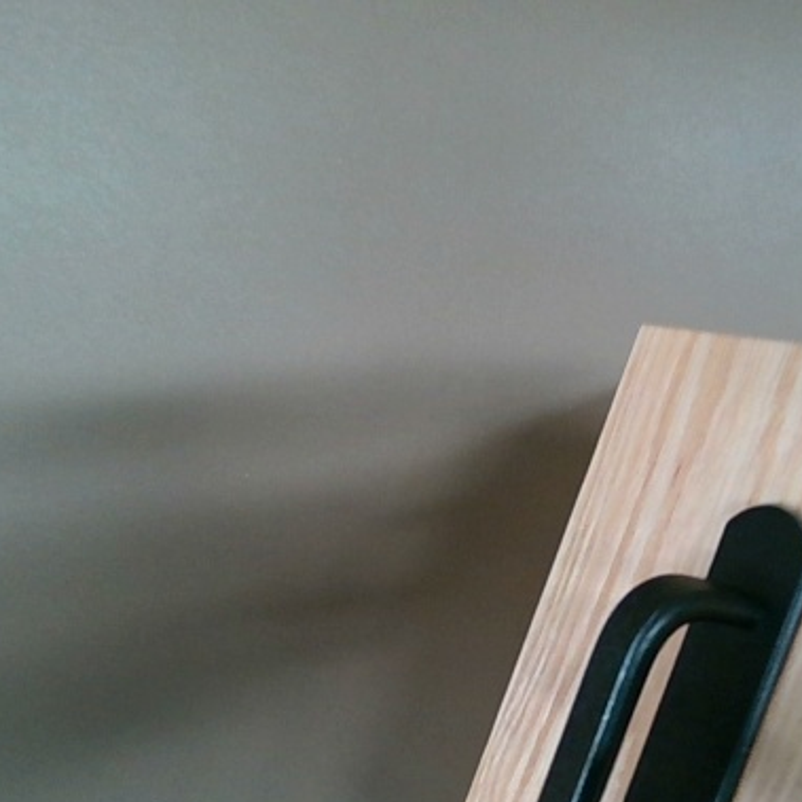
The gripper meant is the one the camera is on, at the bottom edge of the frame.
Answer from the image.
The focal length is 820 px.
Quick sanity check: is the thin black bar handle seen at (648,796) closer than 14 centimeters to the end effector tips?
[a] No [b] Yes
b
